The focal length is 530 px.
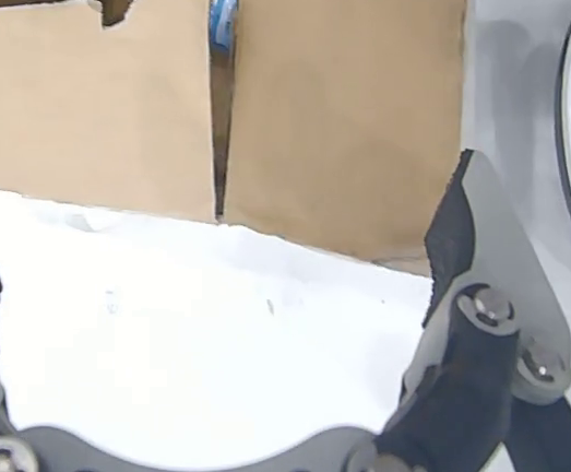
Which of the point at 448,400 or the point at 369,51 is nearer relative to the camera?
the point at 448,400

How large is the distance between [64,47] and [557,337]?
0.912 ft

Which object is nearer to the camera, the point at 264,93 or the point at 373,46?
the point at 373,46

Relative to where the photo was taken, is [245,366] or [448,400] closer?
[448,400]

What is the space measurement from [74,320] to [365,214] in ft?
1.328

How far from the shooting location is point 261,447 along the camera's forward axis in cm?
46.7

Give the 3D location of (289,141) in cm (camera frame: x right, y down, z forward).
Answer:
(0.2, -4.2, 23.5)

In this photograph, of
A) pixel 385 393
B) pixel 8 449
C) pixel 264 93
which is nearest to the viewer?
pixel 8 449

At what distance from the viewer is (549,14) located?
86.9 cm

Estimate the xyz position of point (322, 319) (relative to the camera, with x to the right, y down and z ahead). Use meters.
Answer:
(0.028, 0.063, 0.434)

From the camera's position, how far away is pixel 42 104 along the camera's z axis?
0.299 metres

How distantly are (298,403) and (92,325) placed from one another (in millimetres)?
214

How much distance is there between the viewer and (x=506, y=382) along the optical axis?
84mm

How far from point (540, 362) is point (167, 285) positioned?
41.7cm

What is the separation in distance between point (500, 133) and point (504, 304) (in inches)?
35.63

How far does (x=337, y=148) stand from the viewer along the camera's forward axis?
21.9 centimetres

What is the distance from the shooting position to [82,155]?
296 millimetres

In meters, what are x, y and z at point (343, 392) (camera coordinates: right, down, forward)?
(0.042, 0.117, 0.436)

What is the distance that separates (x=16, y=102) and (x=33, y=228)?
0.257 metres

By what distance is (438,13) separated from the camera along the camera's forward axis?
0.604ft

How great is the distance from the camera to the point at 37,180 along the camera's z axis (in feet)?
1.023

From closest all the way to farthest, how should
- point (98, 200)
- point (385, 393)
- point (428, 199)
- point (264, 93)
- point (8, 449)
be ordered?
point (8, 449) < point (428, 199) < point (264, 93) < point (98, 200) < point (385, 393)

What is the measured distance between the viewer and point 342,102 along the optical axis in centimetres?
21.4
